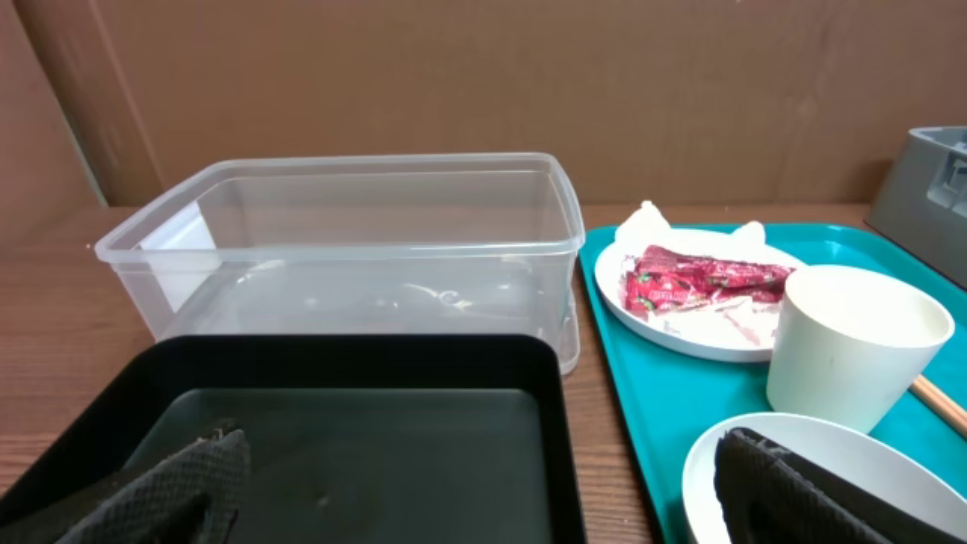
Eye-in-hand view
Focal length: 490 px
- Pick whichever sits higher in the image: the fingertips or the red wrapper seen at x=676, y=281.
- the red wrapper seen at x=676, y=281
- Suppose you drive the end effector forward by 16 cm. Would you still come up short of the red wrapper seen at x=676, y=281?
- yes
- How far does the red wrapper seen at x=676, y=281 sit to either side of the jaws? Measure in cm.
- right by 15.2 cm
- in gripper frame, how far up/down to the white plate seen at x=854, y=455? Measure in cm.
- down by 11.0 cm
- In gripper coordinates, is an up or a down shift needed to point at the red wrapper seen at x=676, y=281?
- down
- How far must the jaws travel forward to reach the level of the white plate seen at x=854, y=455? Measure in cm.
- approximately 10.2 cm
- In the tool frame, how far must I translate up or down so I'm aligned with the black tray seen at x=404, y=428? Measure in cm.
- down by 15.1 cm
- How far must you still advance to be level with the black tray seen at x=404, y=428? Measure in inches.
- approximately 6.4 in
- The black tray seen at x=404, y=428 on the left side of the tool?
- yes
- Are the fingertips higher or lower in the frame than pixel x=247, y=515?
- higher
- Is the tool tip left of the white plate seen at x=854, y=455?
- yes
